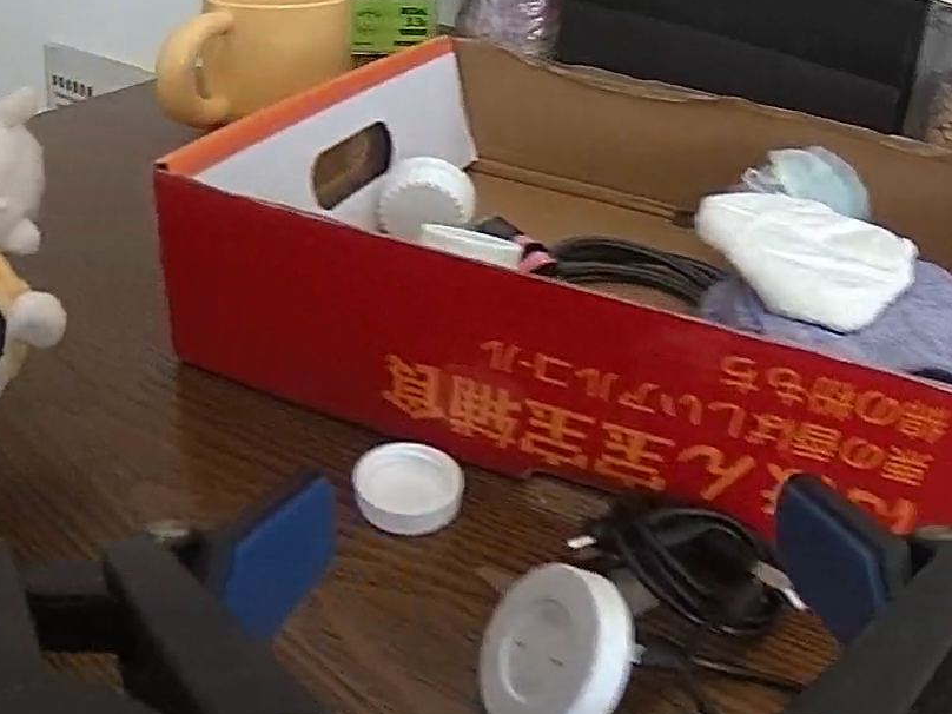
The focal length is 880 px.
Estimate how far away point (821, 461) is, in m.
0.22
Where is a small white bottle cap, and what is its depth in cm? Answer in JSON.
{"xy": [405, 488], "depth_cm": 23.7}
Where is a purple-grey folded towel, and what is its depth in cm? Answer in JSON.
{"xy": [910, 325], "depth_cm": 25.2}
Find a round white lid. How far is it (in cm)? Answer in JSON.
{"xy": [428, 197], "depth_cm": 35.8}
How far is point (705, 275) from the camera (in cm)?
37.2
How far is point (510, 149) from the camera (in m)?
0.46
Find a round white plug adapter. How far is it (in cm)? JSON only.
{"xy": [557, 645], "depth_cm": 17.3}
